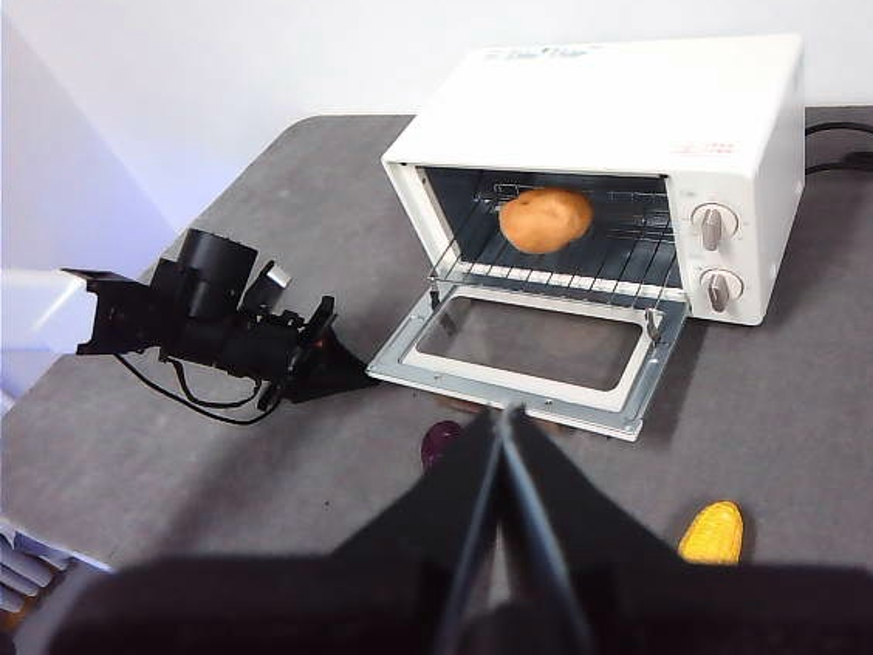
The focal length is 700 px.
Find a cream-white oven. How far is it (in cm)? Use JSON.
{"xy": [619, 89], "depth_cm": 64.7}
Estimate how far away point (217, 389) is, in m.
0.817
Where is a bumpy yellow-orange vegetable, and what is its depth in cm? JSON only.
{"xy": [712, 533], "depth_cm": 51.0}
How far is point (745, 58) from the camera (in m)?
0.625
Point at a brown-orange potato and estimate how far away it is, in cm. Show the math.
Location: (545, 219)
Endpoints: (499, 221), (592, 221)
Size in pixels = 592 - 499 = 93 px
Real size ~ 9.1 cm
Depth = focal length * real size / size in pixels = 700 * 9.1 / 93 = 68.5 cm
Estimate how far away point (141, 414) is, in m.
0.823
